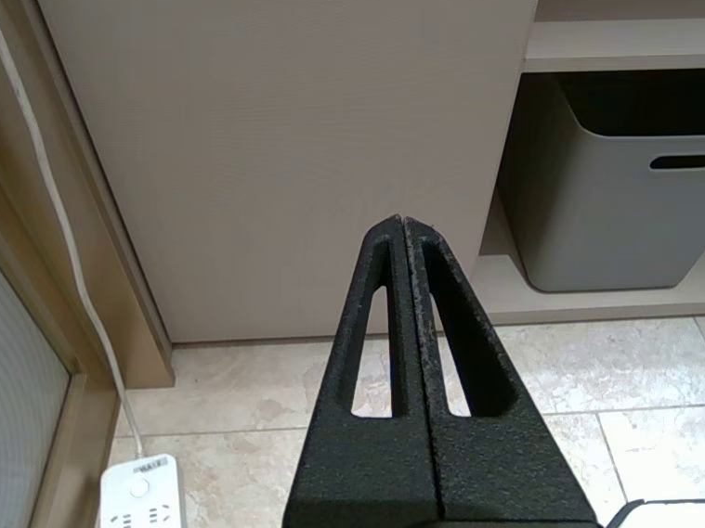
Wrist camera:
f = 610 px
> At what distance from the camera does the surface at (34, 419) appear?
About 65.1 centimeters
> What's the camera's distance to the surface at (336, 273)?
About 77.3 centimeters
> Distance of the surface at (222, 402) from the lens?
About 82.9 centimeters
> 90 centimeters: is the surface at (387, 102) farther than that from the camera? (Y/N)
N
